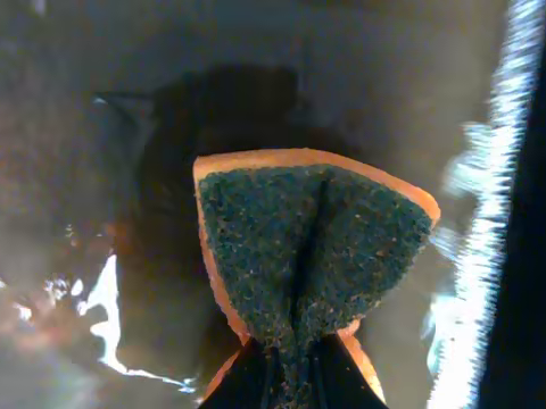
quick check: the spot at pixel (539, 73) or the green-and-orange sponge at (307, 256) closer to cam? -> the green-and-orange sponge at (307, 256)
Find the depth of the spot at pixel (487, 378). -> 12.7 cm
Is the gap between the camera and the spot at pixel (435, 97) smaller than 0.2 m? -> yep
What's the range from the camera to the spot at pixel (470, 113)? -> 10.8 cm
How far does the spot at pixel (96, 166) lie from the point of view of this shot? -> 10.0 cm
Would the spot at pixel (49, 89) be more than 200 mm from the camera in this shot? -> nope
